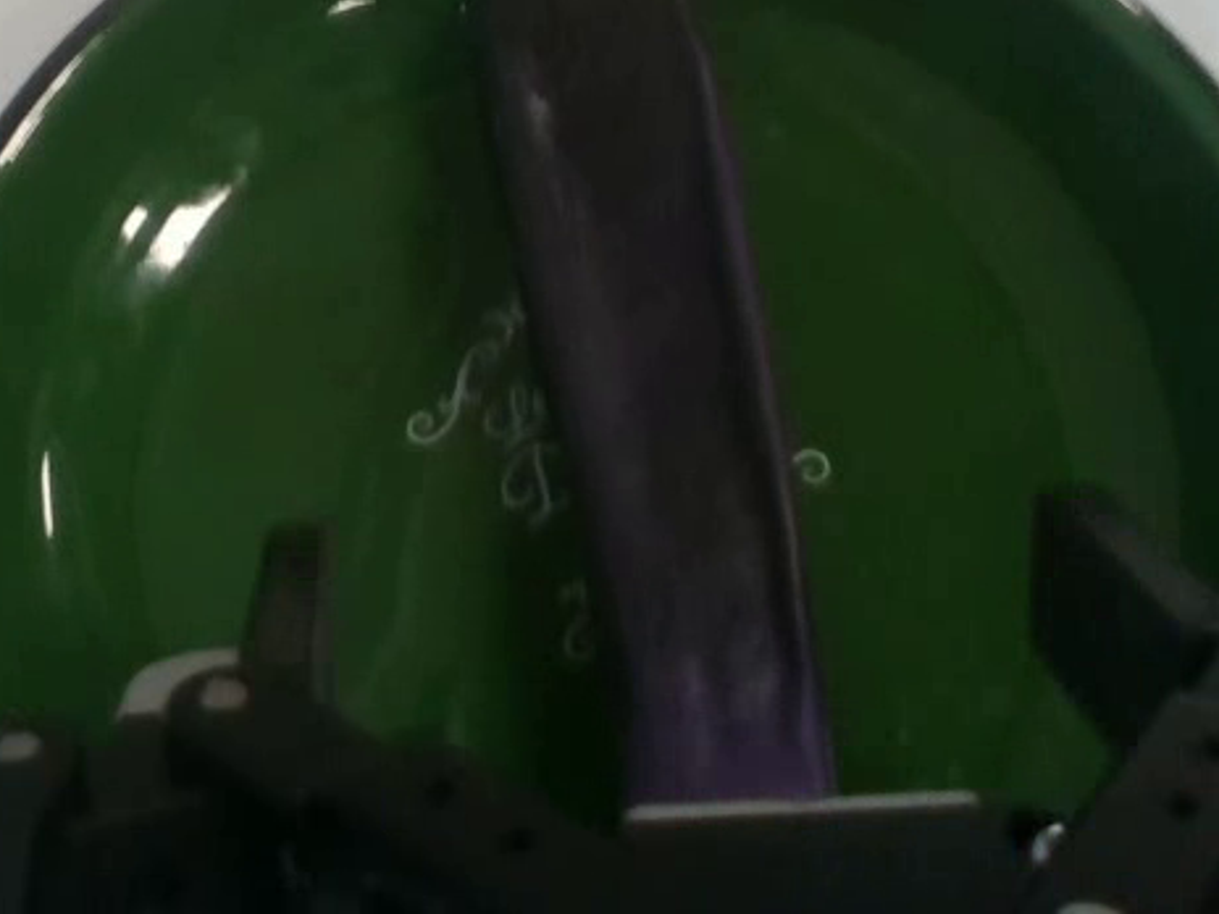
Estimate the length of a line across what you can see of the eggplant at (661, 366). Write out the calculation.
True size ≈ 3.5 cm
Edge pixels: (544, 390), (765, 345)
Size in the image = √((765 - 544)² + (390 - 345)²) = 226 px
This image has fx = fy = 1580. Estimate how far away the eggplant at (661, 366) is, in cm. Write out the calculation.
Depth = focal length · true size / size in the image = 1580 · 3.5 / 226 = 24.5 cm
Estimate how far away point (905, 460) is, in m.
0.258
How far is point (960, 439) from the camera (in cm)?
25.8
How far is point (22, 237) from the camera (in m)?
0.262
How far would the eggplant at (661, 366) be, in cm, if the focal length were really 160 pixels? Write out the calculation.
Depth = focal length · true size / size in the image = 160 · 3.5 / 226 = 2.5 cm
